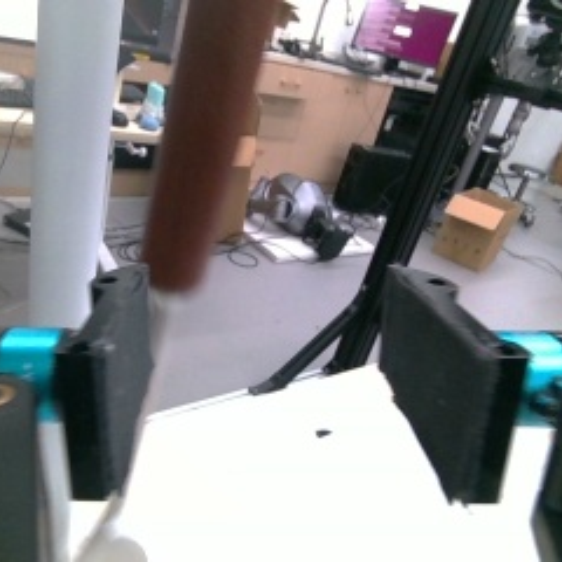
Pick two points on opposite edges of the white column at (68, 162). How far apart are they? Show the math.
Real size ≈ 1.9 cm
Endpoints: (34, 161), (109, 165)
Size in pixels = √((109 - 34)² + (165 - 161)²) = 75 px
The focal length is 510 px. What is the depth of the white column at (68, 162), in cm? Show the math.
Distance from the camera = focal length · real size / size in pixels = 510 · 1.9 / 75 = 12.9 cm
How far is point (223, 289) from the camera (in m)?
2.096
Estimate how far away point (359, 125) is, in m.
3.343
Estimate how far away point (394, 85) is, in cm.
338.1
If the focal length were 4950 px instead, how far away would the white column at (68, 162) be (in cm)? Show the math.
Distance from the camera = focal length · real size / size in pixels = 4950 · 1.9 / 75 = 125.4 cm
